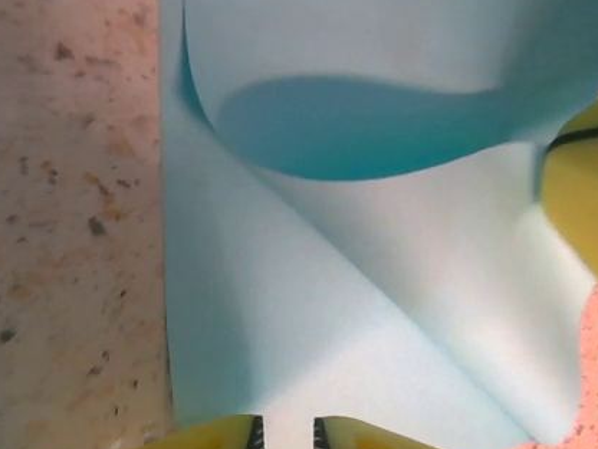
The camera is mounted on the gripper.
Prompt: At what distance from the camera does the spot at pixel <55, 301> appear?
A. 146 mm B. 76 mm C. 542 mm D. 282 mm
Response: B.

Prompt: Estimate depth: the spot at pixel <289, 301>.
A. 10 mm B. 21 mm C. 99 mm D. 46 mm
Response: C.

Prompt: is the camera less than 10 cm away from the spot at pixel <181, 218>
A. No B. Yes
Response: B.

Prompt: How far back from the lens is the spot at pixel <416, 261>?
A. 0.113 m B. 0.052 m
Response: A.

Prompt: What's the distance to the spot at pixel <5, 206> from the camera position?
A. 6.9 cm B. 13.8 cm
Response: A.

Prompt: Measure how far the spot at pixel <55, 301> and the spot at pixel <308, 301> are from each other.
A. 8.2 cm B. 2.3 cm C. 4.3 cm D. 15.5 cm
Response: C.

